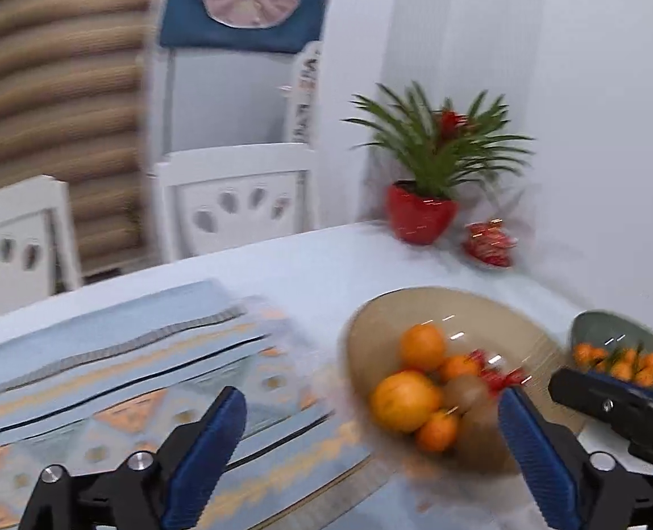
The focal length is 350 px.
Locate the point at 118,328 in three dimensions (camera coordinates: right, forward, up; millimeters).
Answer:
(-271, 391, -74)

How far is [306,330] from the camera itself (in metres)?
0.432

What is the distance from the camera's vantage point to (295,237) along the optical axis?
0.699 m

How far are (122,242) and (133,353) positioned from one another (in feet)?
4.951

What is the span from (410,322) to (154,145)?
3.105ft

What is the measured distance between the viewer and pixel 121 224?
5.080 feet

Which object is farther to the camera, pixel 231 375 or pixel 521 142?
pixel 521 142

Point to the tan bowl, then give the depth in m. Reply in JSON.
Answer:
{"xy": [489, 313], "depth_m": 0.415}

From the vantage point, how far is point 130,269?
1.669m

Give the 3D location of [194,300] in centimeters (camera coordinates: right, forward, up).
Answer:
(-18.6, 46.6, -4.6)

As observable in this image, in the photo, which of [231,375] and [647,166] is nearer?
[231,375]

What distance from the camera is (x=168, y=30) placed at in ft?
2.514

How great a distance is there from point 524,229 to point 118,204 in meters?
1.694

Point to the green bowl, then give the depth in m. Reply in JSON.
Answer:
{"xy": [597, 327], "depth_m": 0.410}

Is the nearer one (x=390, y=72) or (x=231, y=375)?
(x=231, y=375)

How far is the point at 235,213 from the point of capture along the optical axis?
70.5 cm

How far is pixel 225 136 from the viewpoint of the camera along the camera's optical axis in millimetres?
1066

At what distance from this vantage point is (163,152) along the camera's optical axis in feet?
3.205

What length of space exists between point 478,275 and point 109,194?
64.21 inches
